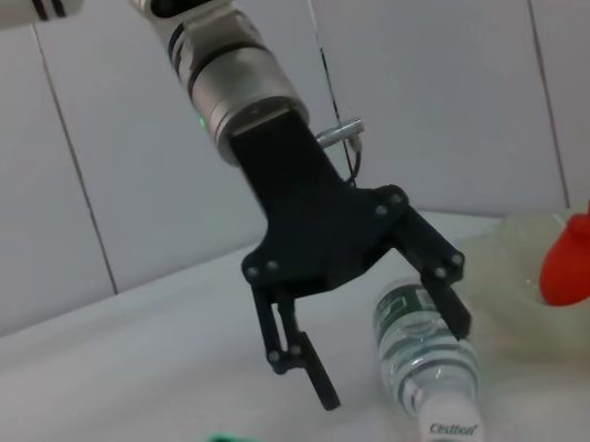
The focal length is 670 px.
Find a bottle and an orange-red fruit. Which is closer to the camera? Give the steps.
Bottle: pixel (432, 377), depth ≈ 37.7 cm
Orange-red fruit: pixel (579, 263), depth ≈ 48.3 cm
Compare the depths: 37.7 < 48.3
Closer: bottle
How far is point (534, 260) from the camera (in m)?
0.567
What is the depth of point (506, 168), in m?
0.806
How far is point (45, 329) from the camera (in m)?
0.808
